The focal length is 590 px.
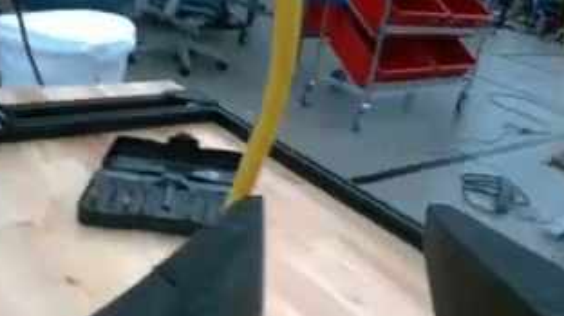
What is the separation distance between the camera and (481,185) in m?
2.826

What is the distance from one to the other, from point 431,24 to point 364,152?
927 mm

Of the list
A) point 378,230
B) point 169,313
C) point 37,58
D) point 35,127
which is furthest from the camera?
point 37,58

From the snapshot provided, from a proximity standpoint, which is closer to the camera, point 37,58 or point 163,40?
point 37,58

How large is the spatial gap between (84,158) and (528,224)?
2275 millimetres

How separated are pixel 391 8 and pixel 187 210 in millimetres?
2744

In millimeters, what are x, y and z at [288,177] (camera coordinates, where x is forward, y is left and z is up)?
(713, -8, -23)

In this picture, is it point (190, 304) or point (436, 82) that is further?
point (436, 82)

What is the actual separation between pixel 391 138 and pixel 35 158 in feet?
9.030

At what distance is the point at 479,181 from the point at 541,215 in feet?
1.135

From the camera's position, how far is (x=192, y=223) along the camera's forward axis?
0.545 metres

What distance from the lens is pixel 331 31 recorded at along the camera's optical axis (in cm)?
342.0

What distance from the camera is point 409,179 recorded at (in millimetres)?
2753

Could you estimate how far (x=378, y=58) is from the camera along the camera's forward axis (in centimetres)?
318.9

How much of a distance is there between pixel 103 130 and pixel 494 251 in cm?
69.8

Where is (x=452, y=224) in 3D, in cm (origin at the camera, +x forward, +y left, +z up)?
(9.4, -2.7, -1.1)

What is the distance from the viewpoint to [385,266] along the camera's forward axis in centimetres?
56.6

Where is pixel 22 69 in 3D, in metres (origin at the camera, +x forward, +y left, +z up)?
(1.680, 0.745, 0.257)

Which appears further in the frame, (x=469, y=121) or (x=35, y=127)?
(x=469, y=121)

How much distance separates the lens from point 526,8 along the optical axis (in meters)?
4.817

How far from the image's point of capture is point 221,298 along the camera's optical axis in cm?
6.9

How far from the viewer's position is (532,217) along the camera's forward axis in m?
2.579

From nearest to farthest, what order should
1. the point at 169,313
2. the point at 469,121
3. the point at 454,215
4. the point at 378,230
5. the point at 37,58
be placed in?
the point at 169,313
the point at 454,215
the point at 378,230
the point at 37,58
the point at 469,121
